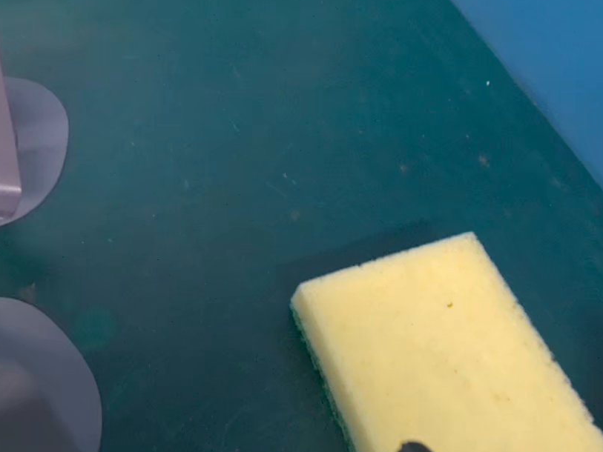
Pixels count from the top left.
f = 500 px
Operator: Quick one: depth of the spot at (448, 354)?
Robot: 18.5 centimeters
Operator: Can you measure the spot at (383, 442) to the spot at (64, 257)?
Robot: 12.8 centimeters
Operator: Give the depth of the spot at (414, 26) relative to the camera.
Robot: 30.2 centimeters
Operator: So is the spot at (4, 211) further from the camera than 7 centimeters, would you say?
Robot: yes
